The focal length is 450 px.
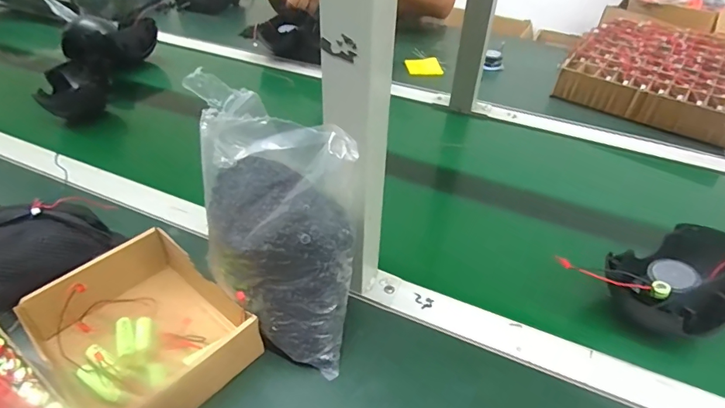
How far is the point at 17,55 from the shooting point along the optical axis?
3.937 feet

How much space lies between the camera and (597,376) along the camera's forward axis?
0.396 meters

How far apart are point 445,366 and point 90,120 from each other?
0.702 meters

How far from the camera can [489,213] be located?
880mm

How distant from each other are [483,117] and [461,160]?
0.094 metres

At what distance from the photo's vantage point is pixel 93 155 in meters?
0.850

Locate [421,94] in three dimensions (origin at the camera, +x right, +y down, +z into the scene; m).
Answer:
(0.104, -0.193, 0.790)

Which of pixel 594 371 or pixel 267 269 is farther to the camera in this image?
pixel 594 371

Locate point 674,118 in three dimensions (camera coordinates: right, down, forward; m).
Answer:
(0.507, -0.139, 0.727)

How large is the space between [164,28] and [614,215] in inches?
45.10

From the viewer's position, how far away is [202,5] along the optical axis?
1.156 metres

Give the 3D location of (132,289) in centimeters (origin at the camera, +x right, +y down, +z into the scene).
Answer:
(-23.4, 8.7, 45.5)

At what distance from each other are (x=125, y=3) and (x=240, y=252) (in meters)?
1.049

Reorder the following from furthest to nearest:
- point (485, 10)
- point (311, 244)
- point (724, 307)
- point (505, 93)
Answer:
point (505, 93) > point (485, 10) > point (724, 307) > point (311, 244)

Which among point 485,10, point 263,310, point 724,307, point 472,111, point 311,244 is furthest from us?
point 472,111

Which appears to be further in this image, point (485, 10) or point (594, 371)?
point (485, 10)

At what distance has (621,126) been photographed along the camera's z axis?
0.772 m

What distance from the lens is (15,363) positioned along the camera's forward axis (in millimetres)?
338

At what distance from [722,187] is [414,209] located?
50.5 centimetres

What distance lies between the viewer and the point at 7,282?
42.4cm

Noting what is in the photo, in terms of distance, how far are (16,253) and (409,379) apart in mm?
392

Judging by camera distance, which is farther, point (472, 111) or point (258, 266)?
point (472, 111)

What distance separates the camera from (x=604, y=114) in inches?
31.02
